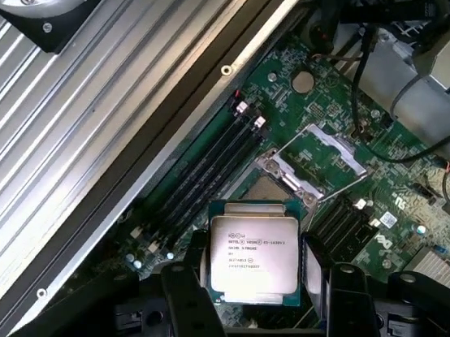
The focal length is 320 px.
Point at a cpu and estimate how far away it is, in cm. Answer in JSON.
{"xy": [254, 252], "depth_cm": 14.0}
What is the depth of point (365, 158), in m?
0.295
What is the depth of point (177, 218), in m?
0.299
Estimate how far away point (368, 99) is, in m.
0.289
